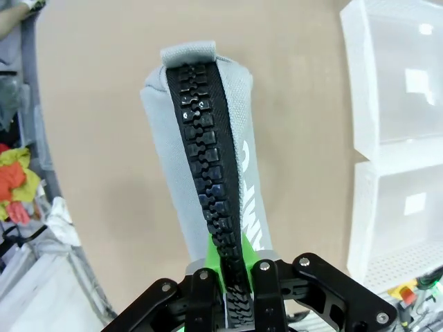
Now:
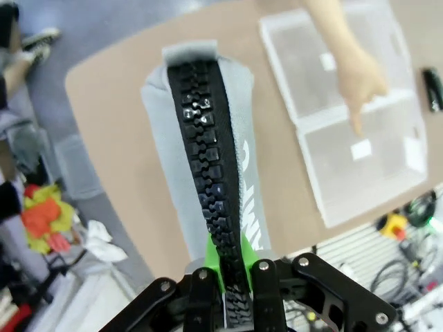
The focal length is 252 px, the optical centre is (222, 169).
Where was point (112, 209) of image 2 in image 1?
hidden
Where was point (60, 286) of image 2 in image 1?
[13, 257]
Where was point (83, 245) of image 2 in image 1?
[43, 222]
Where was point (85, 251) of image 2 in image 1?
[45, 227]
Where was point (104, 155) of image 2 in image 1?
[65, 134]
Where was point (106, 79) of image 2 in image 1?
[96, 20]
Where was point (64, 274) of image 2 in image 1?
[19, 246]
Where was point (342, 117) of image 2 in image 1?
[425, 162]
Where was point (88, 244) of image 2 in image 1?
[49, 221]
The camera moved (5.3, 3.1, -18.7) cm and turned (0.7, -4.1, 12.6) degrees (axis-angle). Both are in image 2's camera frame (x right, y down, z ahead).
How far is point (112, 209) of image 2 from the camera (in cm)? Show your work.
In image 1: hidden, so can't triangulate
Estimated depth ~ 149.5 cm
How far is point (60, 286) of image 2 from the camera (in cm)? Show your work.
In image 1: (13, 257)
Lens distortion: too large to triangulate
Estimated depth ~ 152.2 cm
